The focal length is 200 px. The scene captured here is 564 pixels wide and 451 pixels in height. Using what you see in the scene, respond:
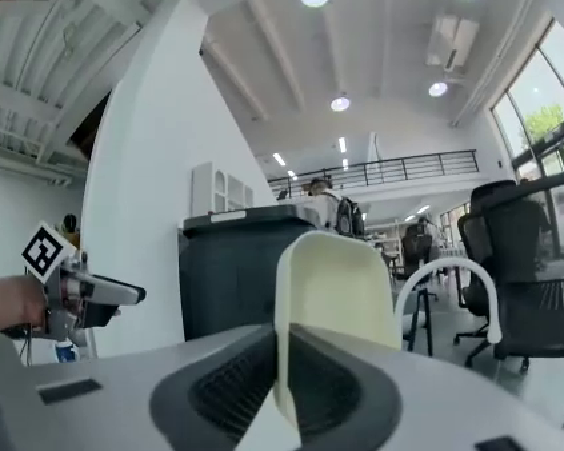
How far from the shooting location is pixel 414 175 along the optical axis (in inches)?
195.61

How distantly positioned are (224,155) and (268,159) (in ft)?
13.11

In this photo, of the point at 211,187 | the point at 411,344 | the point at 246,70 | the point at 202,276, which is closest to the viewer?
the point at 202,276

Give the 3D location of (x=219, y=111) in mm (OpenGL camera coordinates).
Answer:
(-883, 1598, -2531)

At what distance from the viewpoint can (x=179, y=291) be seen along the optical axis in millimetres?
655

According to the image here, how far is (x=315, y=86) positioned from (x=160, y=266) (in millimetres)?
5671

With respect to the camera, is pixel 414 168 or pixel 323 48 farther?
pixel 414 168

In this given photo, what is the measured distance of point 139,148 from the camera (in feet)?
1.79

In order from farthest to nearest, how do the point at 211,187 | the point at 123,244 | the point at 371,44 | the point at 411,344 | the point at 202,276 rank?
the point at 371,44, the point at 211,187, the point at 411,344, the point at 202,276, the point at 123,244

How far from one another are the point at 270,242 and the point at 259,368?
569mm

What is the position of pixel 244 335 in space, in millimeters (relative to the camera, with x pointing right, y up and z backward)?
(-19, -55, -92)

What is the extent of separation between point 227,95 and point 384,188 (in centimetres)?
504.4

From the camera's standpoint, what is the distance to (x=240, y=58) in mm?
3886

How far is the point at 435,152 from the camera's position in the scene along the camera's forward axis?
4793mm

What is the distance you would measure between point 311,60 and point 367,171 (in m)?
3.38

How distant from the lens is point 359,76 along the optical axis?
4.27 metres

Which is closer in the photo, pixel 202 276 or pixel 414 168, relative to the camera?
pixel 202 276

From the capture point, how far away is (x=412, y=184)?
489.4cm

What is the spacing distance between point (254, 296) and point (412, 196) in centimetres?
580.8

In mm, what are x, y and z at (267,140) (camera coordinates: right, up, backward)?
(-476, 2723, -6153)

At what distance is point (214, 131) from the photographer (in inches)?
93.13

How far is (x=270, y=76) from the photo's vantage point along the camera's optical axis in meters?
4.40

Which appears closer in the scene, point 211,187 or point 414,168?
point 211,187
